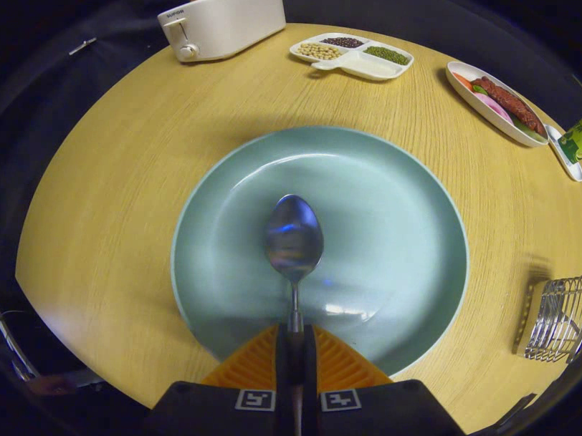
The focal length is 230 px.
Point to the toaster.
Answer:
(225, 21)

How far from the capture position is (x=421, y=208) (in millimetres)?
155

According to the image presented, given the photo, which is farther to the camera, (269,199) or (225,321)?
(269,199)

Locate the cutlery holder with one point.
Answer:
[562, 319]

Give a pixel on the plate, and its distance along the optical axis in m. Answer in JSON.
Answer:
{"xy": [379, 185], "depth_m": 0.165}

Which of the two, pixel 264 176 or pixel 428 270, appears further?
pixel 264 176

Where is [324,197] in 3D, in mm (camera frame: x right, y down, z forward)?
(23, -17, 164)

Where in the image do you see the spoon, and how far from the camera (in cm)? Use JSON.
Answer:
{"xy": [293, 241], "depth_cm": 14.0}

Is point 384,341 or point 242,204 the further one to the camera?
point 242,204

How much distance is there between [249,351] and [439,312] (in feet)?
0.396

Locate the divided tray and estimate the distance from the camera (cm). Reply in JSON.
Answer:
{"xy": [368, 66], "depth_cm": 22.9}

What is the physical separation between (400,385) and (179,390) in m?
0.082

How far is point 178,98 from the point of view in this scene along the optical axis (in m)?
0.246

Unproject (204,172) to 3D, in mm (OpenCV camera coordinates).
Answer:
(-73, -46, 187)

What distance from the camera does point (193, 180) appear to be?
185 mm

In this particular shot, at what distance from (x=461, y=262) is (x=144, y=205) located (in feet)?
0.843

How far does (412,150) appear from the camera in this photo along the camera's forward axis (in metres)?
0.187

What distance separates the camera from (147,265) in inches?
6.27

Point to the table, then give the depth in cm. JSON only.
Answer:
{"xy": [120, 207], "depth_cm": 18.4}

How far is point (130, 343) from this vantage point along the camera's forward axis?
135mm

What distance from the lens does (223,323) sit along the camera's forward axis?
132mm

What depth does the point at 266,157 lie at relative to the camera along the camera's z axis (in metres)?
0.172

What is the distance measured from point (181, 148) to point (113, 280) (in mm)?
154
